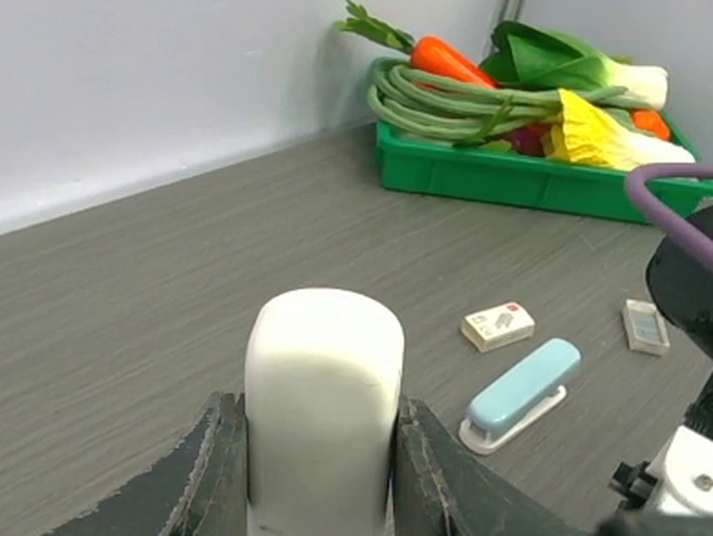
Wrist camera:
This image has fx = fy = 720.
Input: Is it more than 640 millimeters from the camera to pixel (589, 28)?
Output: yes
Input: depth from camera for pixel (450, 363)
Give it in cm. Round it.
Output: 57 centimeters
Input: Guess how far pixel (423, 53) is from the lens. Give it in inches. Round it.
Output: 32 inches
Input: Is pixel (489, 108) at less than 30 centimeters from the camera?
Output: no
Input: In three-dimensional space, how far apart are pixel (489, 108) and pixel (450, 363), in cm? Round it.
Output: 30 centimeters
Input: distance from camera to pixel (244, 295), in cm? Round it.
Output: 60 centimeters
